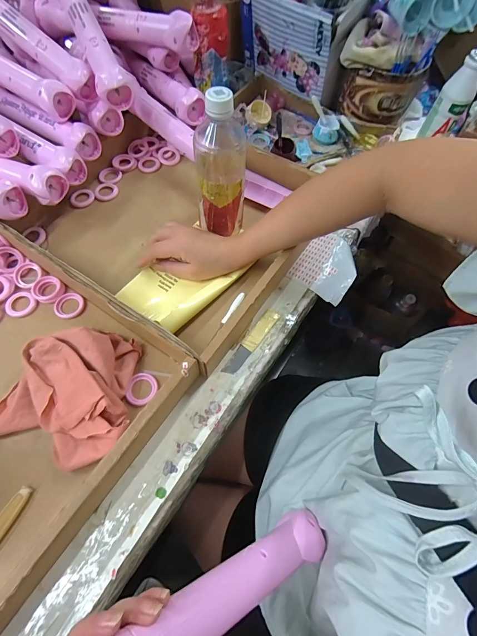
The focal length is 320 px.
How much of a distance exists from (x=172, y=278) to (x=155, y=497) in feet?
0.886

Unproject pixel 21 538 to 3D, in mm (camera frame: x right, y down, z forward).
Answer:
(-208, 211, 308)

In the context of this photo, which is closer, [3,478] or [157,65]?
[3,478]

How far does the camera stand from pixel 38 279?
435 millimetres

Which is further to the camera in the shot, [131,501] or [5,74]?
[5,74]

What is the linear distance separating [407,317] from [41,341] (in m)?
0.969

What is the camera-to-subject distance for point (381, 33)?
19.53 inches

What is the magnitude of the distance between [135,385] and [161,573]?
0.733 meters

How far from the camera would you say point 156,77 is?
1.716 ft

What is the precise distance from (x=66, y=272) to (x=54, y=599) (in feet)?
1.092

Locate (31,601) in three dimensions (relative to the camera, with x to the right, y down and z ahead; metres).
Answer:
(-0.186, 0.255, 0.289)

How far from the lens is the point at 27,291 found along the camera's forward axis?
1.407 feet

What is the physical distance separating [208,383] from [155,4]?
2.381 feet

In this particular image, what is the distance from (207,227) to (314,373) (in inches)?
32.93

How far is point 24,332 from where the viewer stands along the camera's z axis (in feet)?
1.344

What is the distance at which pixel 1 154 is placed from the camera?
1.411 ft

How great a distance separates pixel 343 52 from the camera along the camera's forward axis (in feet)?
1.631

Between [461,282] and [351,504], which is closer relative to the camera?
[461,282]

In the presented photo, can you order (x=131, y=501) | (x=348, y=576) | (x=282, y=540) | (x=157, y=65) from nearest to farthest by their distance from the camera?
1. (x=348, y=576)
2. (x=282, y=540)
3. (x=131, y=501)
4. (x=157, y=65)

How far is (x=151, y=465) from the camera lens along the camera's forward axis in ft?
1.141

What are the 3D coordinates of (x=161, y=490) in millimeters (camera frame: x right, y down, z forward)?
(-81, 181, 337)

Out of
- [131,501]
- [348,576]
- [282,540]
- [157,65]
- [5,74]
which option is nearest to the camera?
[348,576]

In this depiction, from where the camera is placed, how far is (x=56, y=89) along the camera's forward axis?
1.442 ft
